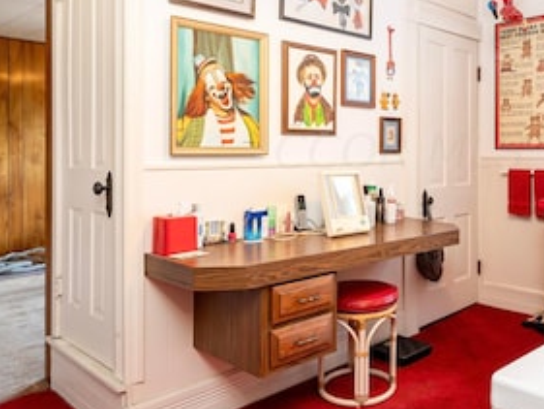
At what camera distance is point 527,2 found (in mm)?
3597

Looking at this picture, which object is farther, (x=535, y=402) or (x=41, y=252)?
(x=41, y=252)

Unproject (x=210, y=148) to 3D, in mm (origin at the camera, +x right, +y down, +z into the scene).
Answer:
(-257, -264, 2588)

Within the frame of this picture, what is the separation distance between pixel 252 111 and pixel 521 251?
233cm

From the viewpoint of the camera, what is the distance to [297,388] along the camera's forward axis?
2.94 meters

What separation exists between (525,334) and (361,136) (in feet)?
5.52

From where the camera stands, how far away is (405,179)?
339 centimetres

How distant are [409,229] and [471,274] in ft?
4.73

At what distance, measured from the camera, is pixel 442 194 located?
3.69 metres

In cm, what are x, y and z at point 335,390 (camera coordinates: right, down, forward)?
(35, 94, 288)

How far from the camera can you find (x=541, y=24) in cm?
351

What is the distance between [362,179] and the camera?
316 cm

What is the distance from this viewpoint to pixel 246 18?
2.65 metres

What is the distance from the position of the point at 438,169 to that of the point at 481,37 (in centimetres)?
117

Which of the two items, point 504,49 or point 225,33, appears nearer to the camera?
point 225,33

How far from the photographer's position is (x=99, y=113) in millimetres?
2613

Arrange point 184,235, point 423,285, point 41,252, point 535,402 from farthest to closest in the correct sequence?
point 41,252 → point 423,285 → point 184,235 → point 535,402

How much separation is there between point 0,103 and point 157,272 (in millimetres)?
5163

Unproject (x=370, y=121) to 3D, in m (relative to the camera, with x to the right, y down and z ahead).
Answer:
(0.60, -0.50, 3.19)

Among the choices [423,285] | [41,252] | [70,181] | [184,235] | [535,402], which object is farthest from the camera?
[41,252]

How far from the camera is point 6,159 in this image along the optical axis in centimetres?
682

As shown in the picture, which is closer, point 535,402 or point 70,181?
point 535,402

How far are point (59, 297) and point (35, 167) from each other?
419cm
